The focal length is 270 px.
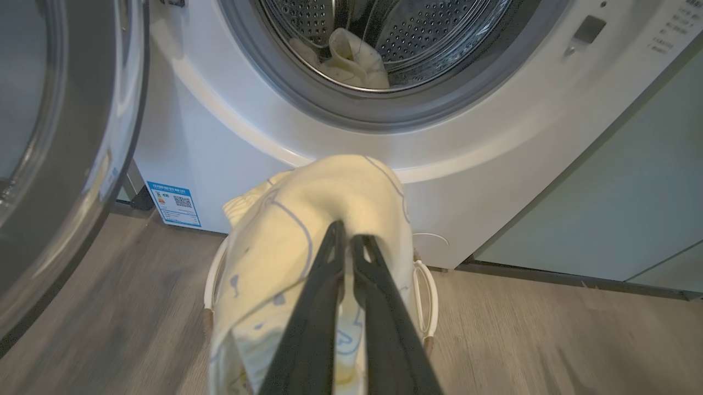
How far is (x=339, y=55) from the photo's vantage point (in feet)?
1.49

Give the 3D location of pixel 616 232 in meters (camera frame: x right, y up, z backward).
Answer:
(0.477, -0.073, -0.464)

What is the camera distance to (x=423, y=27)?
577 mm

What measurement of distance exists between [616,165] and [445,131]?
0.24 m

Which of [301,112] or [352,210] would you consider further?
[301,112]

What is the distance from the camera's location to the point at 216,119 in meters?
0.33

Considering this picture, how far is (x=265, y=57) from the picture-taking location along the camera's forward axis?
0.29 meters

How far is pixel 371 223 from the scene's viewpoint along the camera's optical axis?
0.303 feet

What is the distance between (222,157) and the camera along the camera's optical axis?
0.37 metres

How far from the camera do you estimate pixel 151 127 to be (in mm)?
340

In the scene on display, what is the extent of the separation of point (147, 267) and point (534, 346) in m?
0.77

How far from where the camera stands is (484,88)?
0.30 metres

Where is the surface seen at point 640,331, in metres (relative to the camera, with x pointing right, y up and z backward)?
(0.732, -0.354, -0.634)

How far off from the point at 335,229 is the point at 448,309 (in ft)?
1.79

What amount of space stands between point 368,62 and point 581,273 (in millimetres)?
643

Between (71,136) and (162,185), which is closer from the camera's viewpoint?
(71,136)

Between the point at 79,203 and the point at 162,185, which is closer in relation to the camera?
the point at 79,203

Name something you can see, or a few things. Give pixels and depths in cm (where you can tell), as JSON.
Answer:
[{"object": "steel drum", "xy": [417, 33], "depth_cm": 57.7}, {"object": "blue sticker", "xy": [174, 204], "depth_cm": 45.9}, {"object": "yellow garment", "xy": [285, 230]}]
